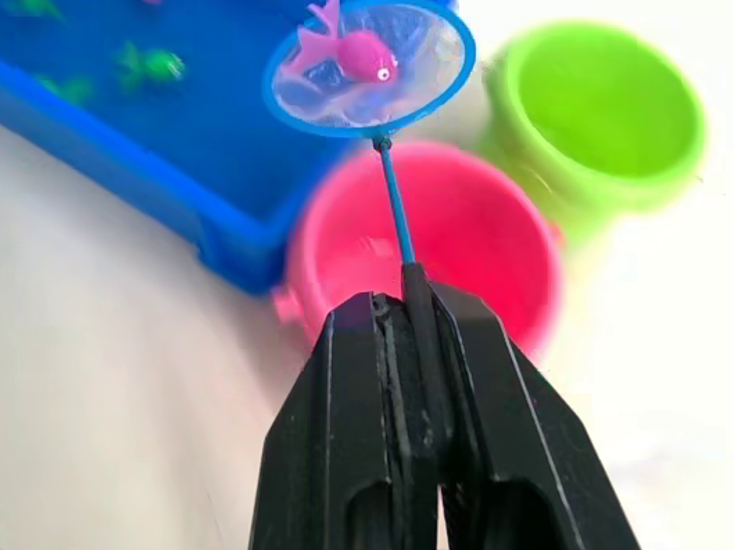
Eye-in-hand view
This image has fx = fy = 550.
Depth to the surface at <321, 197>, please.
Roughly 22.6 cm.
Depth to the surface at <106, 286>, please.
Roughly 28.6 cm.
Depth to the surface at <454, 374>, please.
Roughly 6.8 cm.
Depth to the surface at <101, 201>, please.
Roughly 29.9 cm.
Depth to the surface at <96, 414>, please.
Roughly 26.4 cm.
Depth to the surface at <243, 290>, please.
Roughly 29.3 cm.
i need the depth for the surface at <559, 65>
The camera is 30.2 cm from the surface at <559, 65>.
